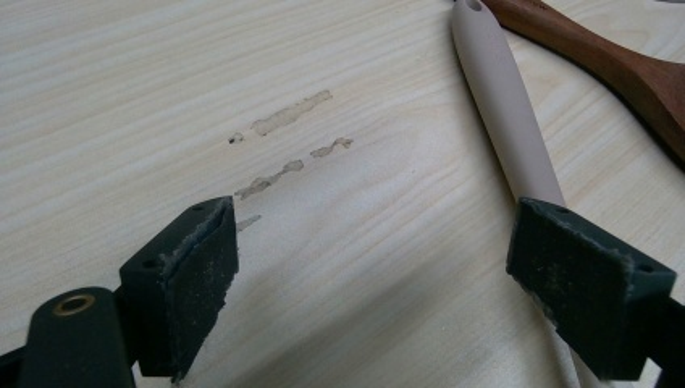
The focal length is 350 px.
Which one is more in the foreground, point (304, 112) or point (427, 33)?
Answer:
point (304, 112)
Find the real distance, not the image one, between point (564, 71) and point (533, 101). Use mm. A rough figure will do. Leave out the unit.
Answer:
29
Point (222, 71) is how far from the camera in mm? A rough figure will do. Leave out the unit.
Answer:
160
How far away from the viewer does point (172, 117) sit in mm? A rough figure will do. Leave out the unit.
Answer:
147
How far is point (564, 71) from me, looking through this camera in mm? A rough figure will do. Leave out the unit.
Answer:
178
